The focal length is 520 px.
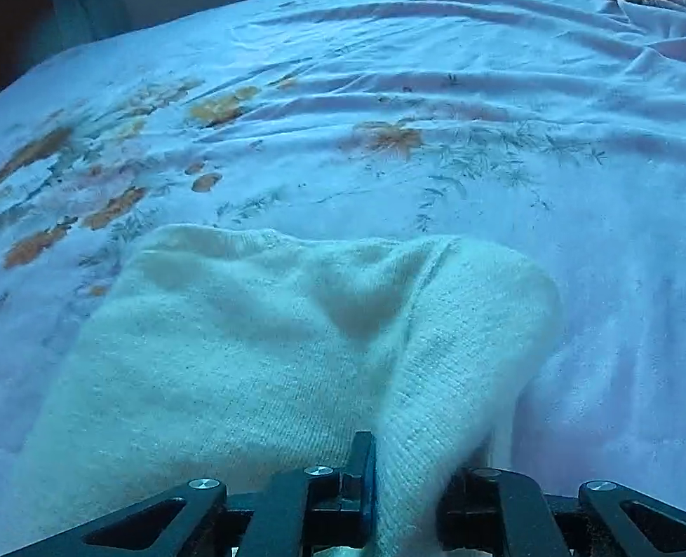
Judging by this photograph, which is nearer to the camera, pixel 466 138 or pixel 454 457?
pixel 454 457

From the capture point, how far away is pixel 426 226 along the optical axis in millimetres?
256

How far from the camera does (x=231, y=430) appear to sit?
15.3 centimetres

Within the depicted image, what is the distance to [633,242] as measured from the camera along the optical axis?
220 millimetres

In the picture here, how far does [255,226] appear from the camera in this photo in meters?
0.291

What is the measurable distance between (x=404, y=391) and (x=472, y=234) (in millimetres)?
134

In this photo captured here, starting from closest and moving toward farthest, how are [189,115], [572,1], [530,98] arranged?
[530,98] → [189,115] → [572,1]

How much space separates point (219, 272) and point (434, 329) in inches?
3.97

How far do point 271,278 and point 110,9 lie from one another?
198.2 centimetres

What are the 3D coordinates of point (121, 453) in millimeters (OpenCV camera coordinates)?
(-73, 55, 153)

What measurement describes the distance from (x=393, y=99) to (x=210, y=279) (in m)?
0.238

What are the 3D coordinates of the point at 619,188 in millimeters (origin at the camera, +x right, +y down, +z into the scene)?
(146, -51, 251)

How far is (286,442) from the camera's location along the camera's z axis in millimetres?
148

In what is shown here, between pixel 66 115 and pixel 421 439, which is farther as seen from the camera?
pixel 66 115

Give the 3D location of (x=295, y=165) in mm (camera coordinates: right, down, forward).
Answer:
(-32, -74, 338)

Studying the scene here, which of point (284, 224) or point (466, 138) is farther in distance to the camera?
point (466, 138)

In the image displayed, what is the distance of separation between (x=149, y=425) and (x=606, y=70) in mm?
415

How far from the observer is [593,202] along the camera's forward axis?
246 millimetres

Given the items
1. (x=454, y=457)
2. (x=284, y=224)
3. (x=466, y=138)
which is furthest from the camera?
(x=466, y=138)

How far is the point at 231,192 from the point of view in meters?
0.331

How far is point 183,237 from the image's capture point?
0.736 ft

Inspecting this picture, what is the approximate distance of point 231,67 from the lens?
0.554 m

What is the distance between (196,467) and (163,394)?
1.30 inches
